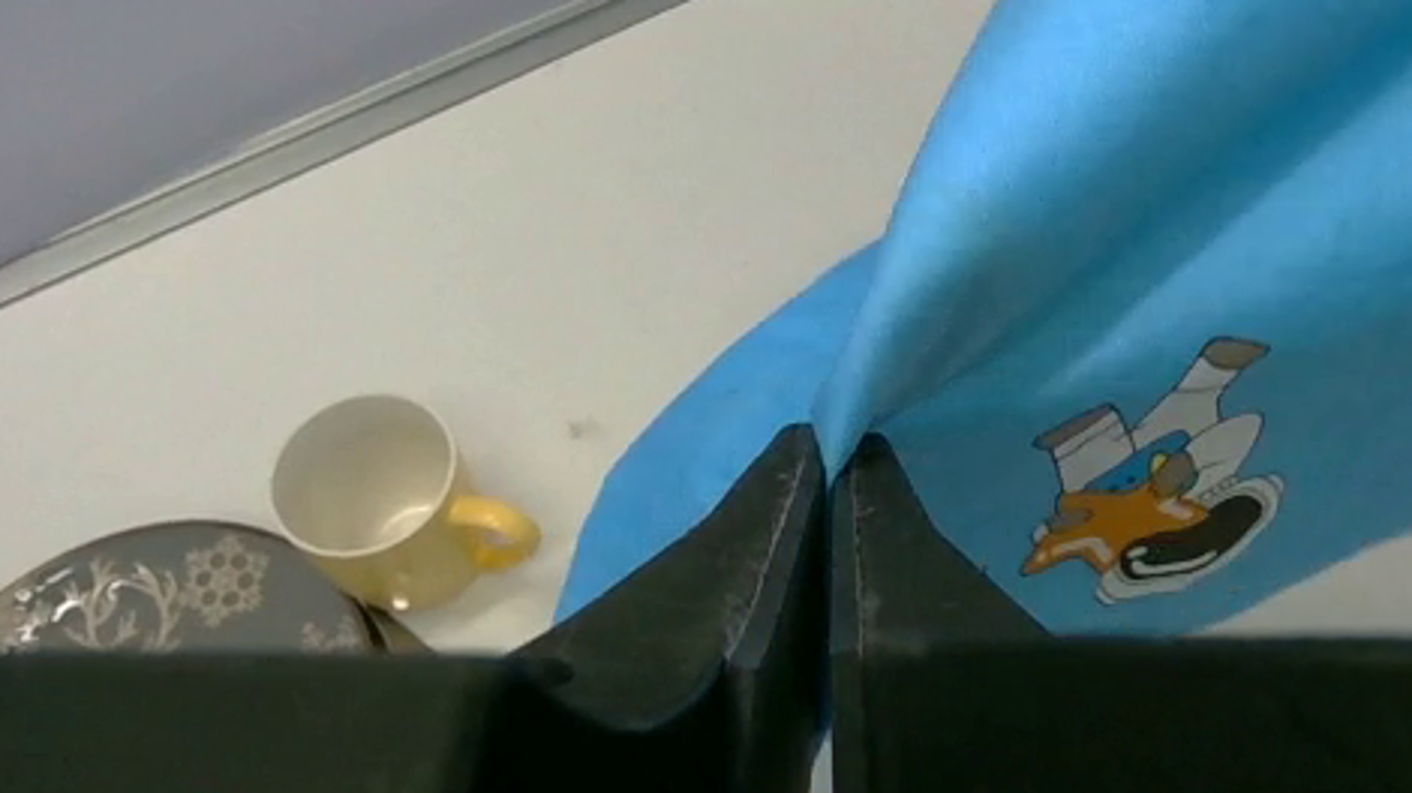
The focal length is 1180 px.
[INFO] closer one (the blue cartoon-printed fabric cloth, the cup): the blue cartoon-printed fabric cloth
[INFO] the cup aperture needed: 0.07 m
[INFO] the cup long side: 0.11 m
